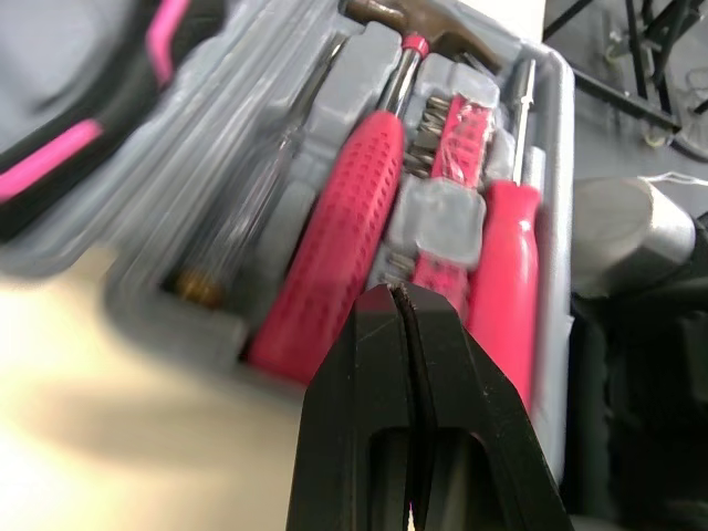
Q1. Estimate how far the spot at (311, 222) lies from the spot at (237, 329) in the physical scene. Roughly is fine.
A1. 4 centimeters

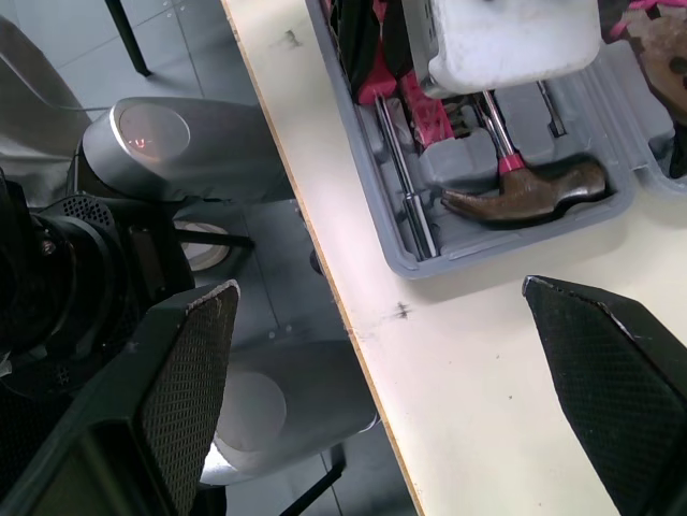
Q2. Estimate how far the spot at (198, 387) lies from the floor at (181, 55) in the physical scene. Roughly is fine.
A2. 124 centimeters

